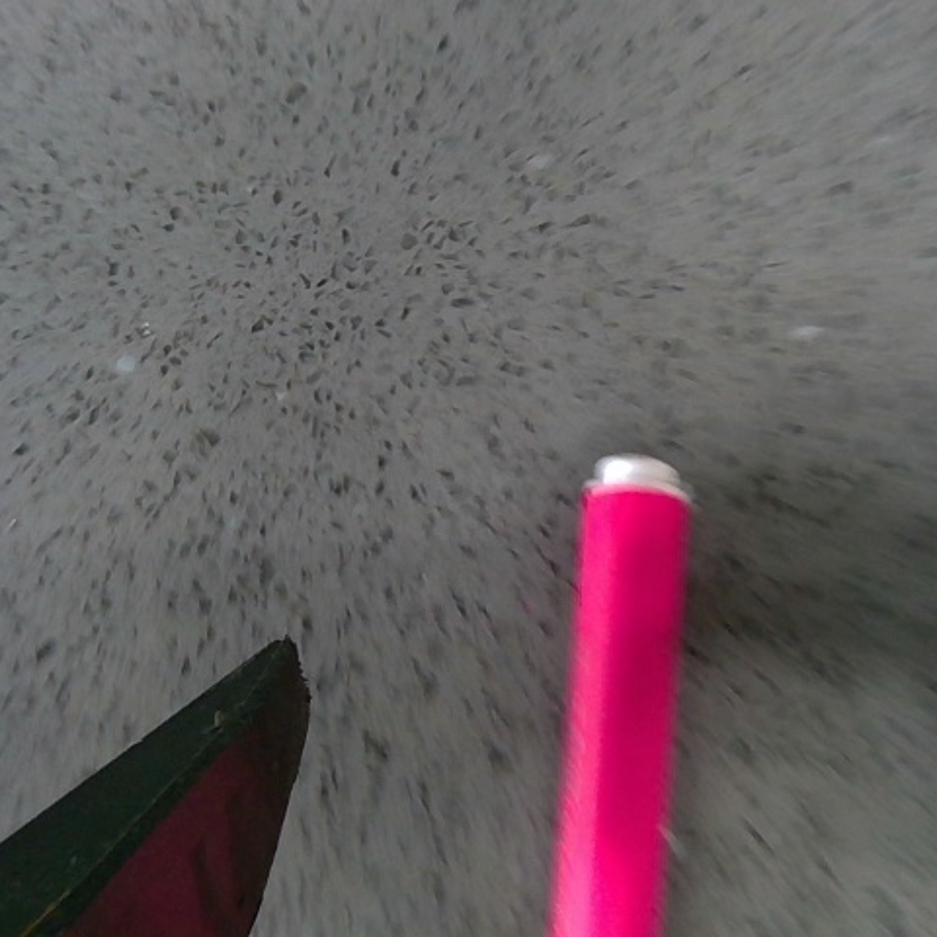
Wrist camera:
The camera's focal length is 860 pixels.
what's the in-plane offset to the pink pen from the tool tip's line
Answer:
0.002 m left and 0.022 m down
What is the depth gap between the gripper fingertips and the pink pen, along the approach direction only?
Answer:
0.019 m
